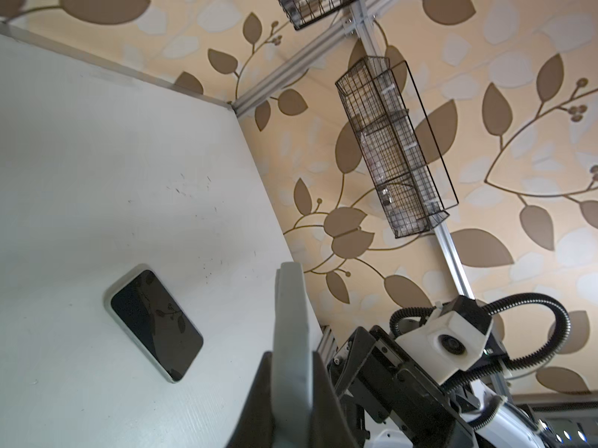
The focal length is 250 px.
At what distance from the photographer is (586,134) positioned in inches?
21.10

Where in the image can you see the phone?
[155, 323]

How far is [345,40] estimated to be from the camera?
0.67 meters

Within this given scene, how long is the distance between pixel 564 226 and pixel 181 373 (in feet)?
2.66

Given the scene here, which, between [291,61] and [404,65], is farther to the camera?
[291,61]

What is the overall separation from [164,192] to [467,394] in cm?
53.2

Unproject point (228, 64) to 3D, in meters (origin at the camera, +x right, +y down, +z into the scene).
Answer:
(-0.173, -0.363, 0.602)

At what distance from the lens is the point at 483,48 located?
569mm

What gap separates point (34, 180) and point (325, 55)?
2.245 feet

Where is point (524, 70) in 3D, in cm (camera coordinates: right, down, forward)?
(48.5, -30.9, 55.2)

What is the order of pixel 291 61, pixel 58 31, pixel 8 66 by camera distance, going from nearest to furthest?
pixel 8 66
pixel 58 31
pixel 291 61

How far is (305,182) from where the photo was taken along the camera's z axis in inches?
30.68

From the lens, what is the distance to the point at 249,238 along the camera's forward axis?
0.61m

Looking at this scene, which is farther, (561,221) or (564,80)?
(561,221)

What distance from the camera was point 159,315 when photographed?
351 millimetres

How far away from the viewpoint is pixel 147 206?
0.40 metres

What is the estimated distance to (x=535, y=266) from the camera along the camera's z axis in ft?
1.98

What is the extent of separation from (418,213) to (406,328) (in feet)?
1.15
